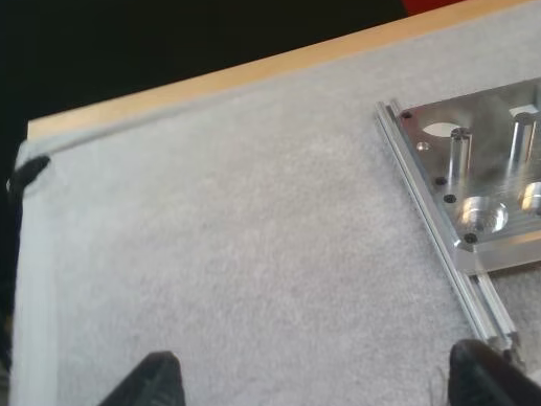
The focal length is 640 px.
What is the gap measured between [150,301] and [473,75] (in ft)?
1.47

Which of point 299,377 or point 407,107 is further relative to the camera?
point 407,107

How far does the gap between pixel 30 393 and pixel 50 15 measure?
2.282ft

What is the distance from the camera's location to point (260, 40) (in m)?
1.16

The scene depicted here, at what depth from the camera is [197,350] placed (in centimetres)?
54.9

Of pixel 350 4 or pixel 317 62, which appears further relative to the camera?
pixel 350 4

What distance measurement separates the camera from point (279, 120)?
0.74 meters

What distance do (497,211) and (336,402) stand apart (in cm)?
20.4

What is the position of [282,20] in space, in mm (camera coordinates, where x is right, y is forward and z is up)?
(21, 1142, 328)

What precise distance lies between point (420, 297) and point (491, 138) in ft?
0.53

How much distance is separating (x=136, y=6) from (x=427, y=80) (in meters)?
0.55

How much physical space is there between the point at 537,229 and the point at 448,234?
69 millimetres

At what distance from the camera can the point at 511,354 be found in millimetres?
487

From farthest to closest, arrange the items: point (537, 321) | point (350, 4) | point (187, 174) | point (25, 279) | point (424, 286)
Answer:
1. point (350, 4)
2. point (187, 174)
3. point (25, 279)
4. point (424, 286)
5. point (537, 321)

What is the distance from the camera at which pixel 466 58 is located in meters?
0.76

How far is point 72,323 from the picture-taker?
59.0cm

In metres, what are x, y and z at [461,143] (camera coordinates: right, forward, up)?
(0.160, 0.530, 0.050)

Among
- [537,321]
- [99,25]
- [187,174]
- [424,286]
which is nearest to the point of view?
[537,321]

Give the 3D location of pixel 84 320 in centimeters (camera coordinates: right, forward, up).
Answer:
(-17.0, 59.1, -10.8)

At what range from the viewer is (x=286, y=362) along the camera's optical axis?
52.6cm

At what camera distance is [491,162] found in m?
0.56

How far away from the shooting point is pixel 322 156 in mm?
689
